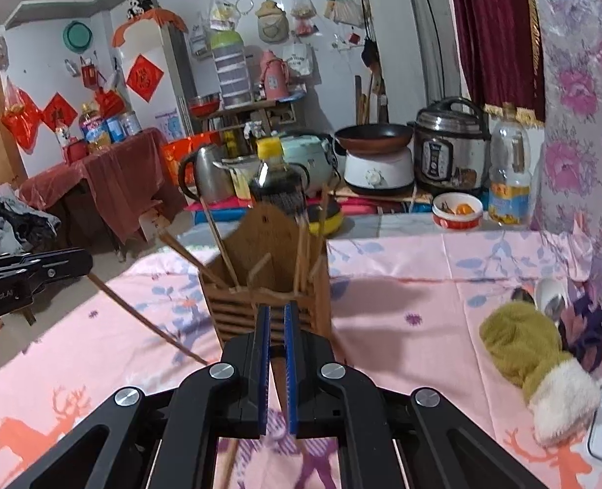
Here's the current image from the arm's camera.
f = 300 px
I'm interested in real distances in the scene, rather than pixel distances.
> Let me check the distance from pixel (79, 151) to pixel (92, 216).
About 0.99 m apart.
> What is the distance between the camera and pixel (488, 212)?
0.63 m or so.
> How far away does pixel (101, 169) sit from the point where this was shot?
Looks like 1.47 m.
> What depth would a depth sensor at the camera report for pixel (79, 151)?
I'd say 1.36 m.
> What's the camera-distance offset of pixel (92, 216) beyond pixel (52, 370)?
The gap is 1.81 m.
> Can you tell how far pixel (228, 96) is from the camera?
That's 2.00 m.
